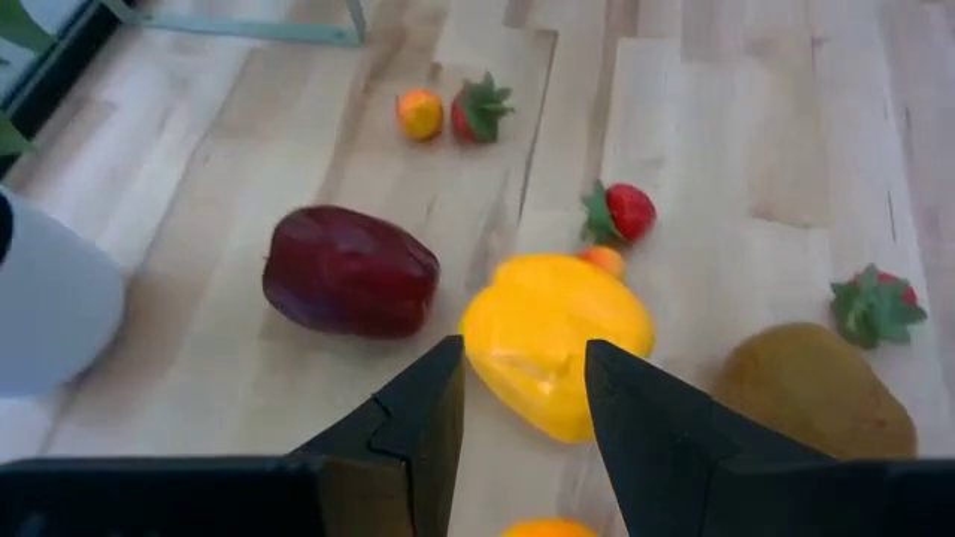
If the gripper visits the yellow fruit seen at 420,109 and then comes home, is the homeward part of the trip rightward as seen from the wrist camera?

yes

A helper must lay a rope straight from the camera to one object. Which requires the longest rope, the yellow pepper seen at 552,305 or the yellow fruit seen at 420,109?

the yellow fruit

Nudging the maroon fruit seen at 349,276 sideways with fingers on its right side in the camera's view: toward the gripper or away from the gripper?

away from the gripper

